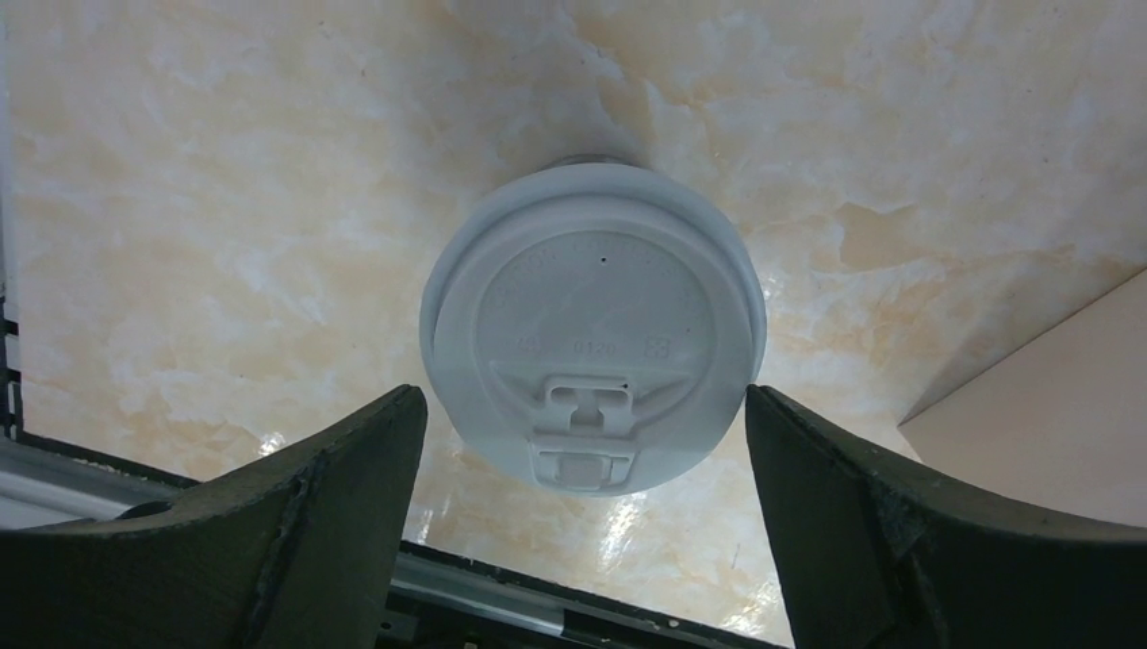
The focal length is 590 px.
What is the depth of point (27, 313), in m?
0.253
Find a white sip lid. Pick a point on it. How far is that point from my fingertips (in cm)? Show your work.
Where the fingertips would meet: pixel (583, 400), depth ~ 14.9 cm
White sip lid: pixel (591, 325), depth ~ 14.0 cm
Forward = object depth - fingertip depth = 14.0 - 14.9 = -0.9 cm
Right of the fingertips ~ 0.2 cm
Down from the fingertips ~ -1.9 cm
Total distance = sqrt(forward**2 + right**2 + down**2) = sqrt((-0.9)**2 + 0.2**2 + (-1.9)**2) = 2.1 cm
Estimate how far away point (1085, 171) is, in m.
0.222
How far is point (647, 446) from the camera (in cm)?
15.5
